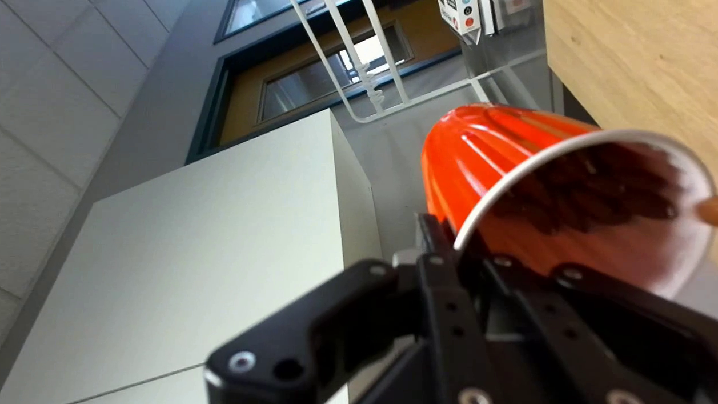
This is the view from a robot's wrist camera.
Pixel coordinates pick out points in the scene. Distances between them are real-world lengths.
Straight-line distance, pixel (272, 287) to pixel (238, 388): 73.2cm.
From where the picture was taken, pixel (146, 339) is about 79.2cm away.
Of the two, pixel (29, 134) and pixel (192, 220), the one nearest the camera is pixel (192, 220).
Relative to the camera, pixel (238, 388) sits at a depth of 7.9cm.
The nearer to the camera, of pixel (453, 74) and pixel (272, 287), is pixel (272, 287).
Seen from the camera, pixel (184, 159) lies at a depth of 181.1cm.
